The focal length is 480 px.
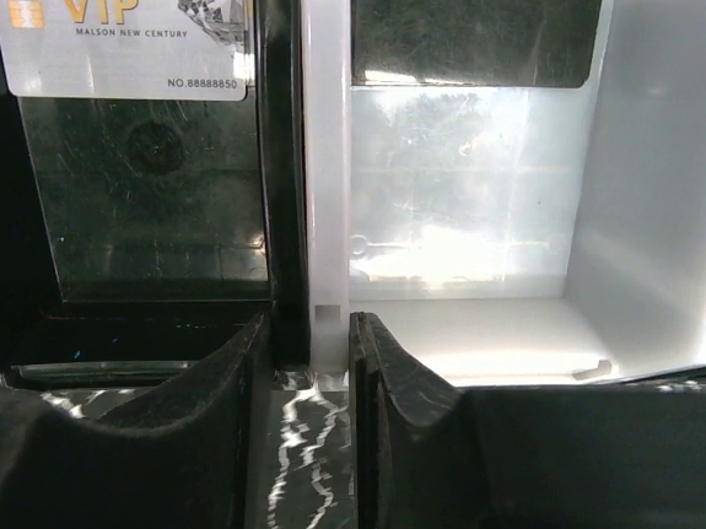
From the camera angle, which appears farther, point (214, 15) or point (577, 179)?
point (577, 179)

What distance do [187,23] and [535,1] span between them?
0.126 m

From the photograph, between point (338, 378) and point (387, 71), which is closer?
point (338, 378)

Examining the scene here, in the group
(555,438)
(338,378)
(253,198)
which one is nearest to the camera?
(555,438)

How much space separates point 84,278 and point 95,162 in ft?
0.157

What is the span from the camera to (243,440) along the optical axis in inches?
3.45

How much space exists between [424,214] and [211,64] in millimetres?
99

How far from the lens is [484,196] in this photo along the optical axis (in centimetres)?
20.0

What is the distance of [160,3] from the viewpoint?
166 mm

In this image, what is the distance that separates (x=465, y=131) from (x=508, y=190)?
0.103 ft

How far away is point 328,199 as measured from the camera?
0.121 metres

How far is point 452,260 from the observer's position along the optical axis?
0.206m

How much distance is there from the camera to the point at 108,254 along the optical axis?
0.643ft

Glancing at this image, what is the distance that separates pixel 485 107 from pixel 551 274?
3.13 inches

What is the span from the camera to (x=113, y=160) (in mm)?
189

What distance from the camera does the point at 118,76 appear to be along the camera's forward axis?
176 millimetres

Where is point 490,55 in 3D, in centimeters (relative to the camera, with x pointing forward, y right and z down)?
(18.1, 5.1, -7.8)

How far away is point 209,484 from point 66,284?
16.7 cm

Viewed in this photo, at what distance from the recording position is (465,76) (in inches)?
7.18

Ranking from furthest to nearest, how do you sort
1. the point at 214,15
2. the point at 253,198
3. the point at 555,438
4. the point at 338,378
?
the point at 253,198, the point at 214,15, the point at 338,378, the point at 555,438

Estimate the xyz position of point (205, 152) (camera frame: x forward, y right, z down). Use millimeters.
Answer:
(190, -59, -44)

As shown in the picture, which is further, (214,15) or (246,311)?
(246,311)

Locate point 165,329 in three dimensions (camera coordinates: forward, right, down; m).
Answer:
(0.189, -0.074, 0.026)
